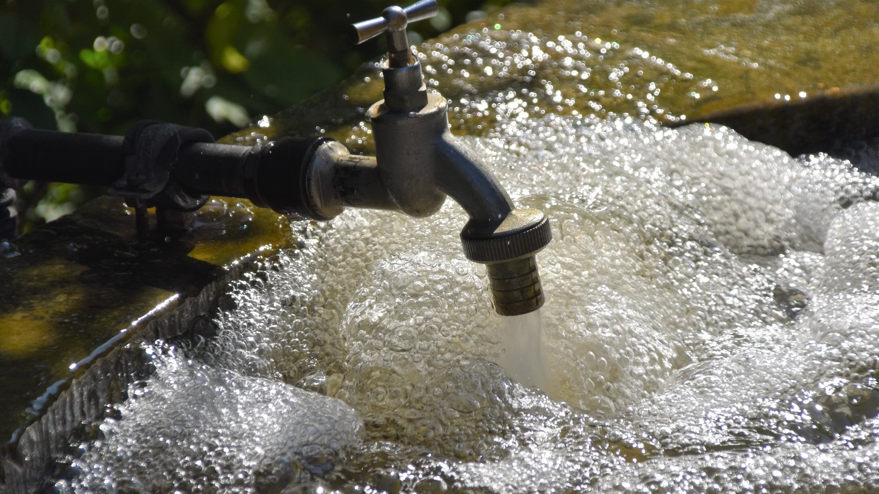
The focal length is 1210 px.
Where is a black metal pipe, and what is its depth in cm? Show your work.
Pixel: (214, 169)
Endpoints: (175, 165), (251, 172)
Apparent size = √((251 - 175)² + (172 - 165)²) = 76 px
Actual size ≈ 3.0 cm
Depth = focal length × actual size / apparent size = 1210 × 3.0 / 76 = 47.8 cm
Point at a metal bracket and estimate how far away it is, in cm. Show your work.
Pixel: (156, 174)
Endpoints: (145, 240), (159, 122)
Apparent size = √((159 - 145)² + (240 - 122)²) = 119 px
Actual size ≈ 4.8 cm
Depth = focal length × actual size / apparent size = 1210 × 4.8 / 119 = 48.8 cm
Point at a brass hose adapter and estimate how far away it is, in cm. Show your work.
Pixel: (511, 258)
Endpoints: (507, 214), (518, 314)
Apparent size = √((518 - 507)² + (314 - 214)²) = 101 px
Actual size ≈ 3.6 cm
Depth = focal length × actual size / apparent size = 1210 × 3.6 / 101 = 43.1 cm
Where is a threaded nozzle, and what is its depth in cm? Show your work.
Pixel: (516, 286)
Endpoints: (512, 260), (520, 314)
Apparent size = √((520 - 512)² + (314 - 260)²) = 55 px
Actual size ≈ 2.0 cm
Depth = focal length × actual size / apparent size = 1210 × 2.0 / 55 = 44.0 cm
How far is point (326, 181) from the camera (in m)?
0.461
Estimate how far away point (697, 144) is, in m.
0.599
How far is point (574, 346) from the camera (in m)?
0.484
